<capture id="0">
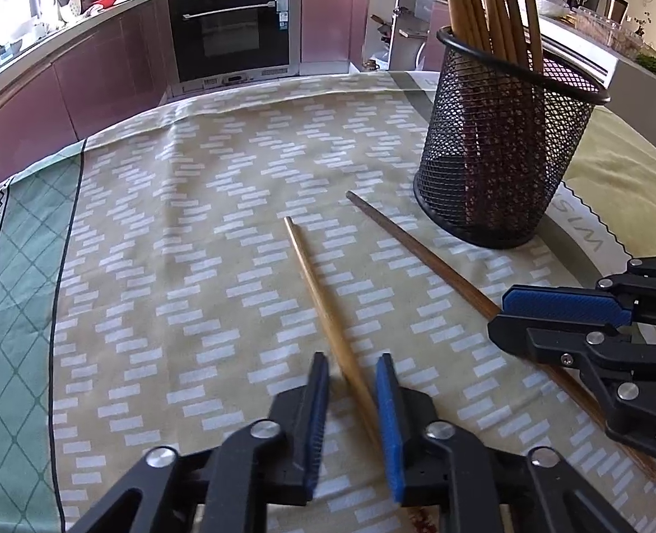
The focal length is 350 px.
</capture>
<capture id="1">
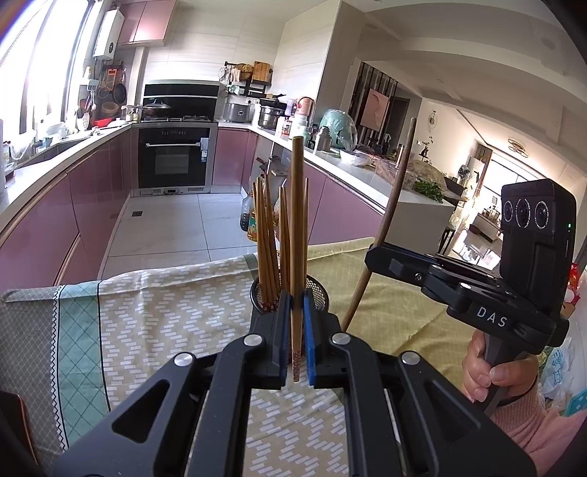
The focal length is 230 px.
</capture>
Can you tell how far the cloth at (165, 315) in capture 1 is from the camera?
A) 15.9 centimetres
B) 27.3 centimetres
B
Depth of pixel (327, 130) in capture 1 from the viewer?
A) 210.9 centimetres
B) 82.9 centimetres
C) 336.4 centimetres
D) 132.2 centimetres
D
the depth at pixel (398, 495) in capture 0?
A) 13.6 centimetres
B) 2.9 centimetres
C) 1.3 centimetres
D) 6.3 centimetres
D
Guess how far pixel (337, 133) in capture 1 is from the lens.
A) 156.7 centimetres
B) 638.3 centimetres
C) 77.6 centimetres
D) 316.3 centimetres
A
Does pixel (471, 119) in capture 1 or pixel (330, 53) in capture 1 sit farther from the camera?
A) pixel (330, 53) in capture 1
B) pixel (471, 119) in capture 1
B
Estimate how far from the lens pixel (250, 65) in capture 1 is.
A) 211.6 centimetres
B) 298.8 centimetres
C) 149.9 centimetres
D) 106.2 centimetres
A
